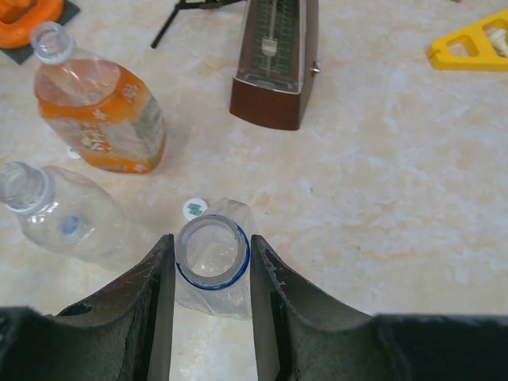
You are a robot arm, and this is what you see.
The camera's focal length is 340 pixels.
Query: Would you mind estimating how wide the squat orange bottle is in cm?
Result: About 16.8 cm, judging by the image.
Query: Estimate the distance between the camera and the white cap located at x=190, y=208. In cm, please.
Result: It's 39.7 cm away.
